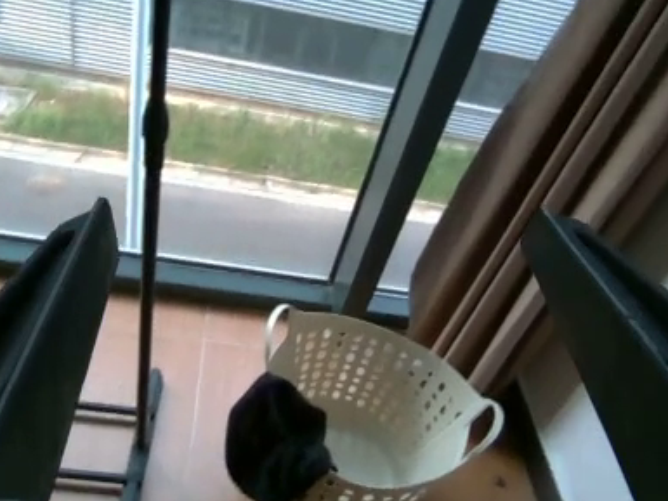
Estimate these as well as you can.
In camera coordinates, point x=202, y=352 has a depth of 1.33 metres.
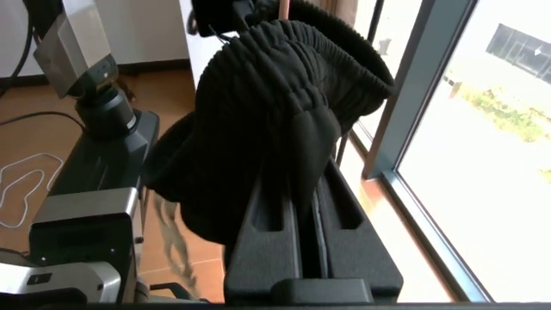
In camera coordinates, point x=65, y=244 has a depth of 0.40 metres.
